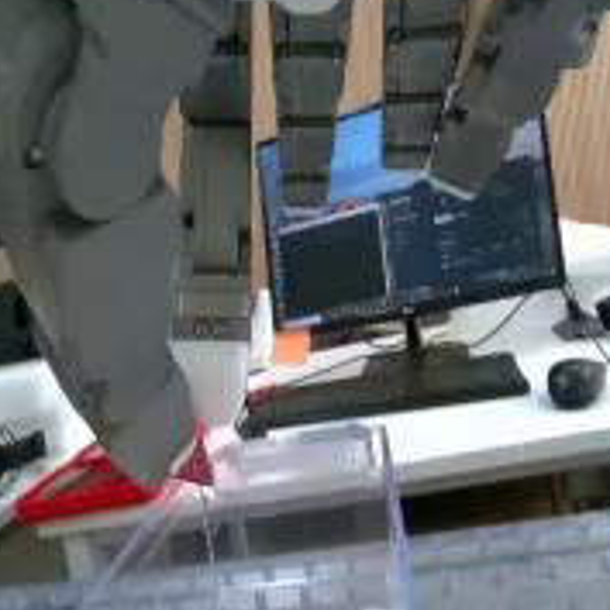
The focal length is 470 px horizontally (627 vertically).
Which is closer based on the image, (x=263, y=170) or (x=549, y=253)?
(x=549, y=253)

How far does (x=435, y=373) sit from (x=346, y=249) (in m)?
0.269

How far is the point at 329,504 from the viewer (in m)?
0.252

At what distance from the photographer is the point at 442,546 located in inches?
10.51

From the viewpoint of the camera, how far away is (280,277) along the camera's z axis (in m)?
0.986

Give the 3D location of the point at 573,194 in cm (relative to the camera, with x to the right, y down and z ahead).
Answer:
(128.5, -39.6, 233.5)

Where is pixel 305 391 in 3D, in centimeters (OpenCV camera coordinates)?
(-0.1, 12.1, 87.5)

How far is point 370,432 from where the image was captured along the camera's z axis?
242mm

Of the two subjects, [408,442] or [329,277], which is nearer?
[408,442]

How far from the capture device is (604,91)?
7.572 ft

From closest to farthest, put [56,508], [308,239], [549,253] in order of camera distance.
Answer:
[56,508] < [549,253] < [308,239]

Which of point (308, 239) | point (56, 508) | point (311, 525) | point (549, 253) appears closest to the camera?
point (311, 525)

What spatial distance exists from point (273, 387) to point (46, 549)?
469 millimetres

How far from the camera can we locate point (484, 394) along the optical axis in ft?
2.272

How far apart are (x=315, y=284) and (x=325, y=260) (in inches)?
1.66

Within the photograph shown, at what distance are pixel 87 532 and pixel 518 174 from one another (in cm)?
83.2

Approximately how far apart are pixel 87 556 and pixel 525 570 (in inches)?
22.58

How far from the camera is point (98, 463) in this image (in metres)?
0.703

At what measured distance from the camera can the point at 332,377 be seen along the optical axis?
3.276 feet

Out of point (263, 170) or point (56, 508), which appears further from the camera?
point (263, 170)

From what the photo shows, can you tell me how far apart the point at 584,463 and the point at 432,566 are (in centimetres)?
38.9

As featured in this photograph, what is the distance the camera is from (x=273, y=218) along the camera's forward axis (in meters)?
0.996

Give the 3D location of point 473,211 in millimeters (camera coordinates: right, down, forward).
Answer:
(311, -129, 895)
